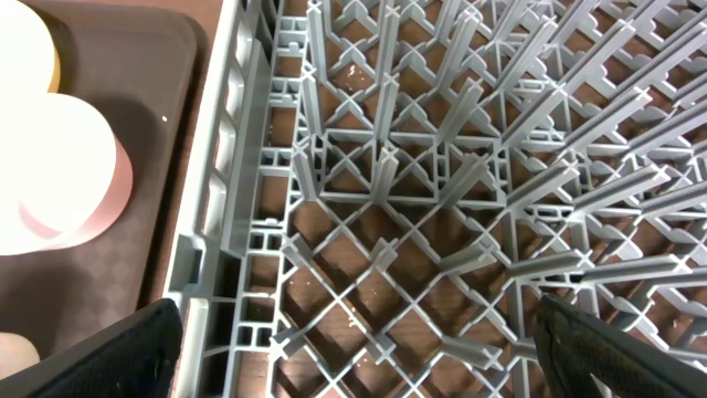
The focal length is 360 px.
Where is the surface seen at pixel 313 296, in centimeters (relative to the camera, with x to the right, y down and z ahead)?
(-2.8, 7.6, 27.5)

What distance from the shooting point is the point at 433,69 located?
12.94 inches

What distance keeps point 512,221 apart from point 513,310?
0.216ft

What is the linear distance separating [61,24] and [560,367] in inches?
18.39

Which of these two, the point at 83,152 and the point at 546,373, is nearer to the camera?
the point at 546,373

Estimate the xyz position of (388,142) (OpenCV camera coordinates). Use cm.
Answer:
(3.1, -4.5, 29.5)

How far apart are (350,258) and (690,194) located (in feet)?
0.785

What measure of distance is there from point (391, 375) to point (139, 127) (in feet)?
0.959

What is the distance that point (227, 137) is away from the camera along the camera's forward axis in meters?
0.239

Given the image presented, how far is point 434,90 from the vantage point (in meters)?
0.312

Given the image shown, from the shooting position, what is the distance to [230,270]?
0.259m

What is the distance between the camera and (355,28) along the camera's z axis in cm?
34.3

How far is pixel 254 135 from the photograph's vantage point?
0.907 ft

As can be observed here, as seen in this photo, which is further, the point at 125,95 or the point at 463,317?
the point at 125,95

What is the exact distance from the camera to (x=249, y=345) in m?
0.252

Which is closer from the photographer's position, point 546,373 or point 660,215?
point 546,373

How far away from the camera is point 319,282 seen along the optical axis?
0.277 metres
